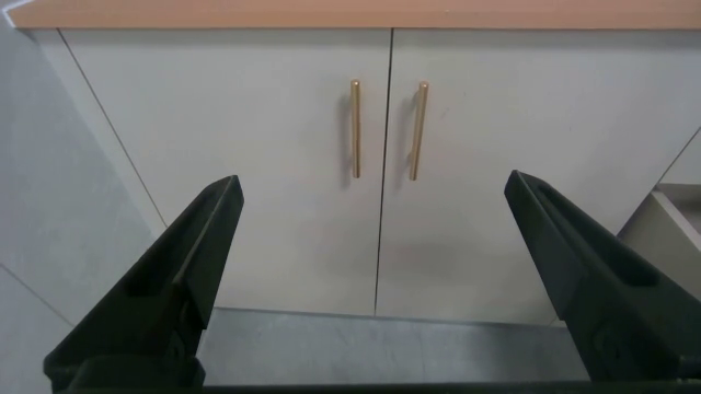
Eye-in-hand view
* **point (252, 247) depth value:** 71.5 centimeters
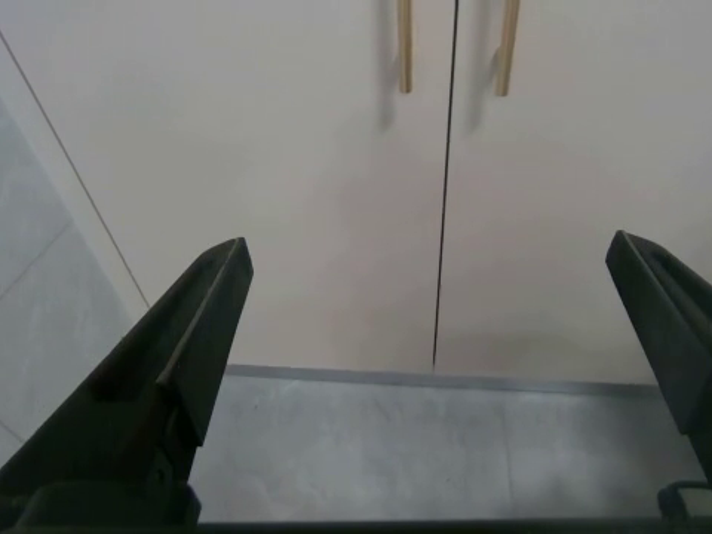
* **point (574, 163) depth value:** 46.7 centimeters
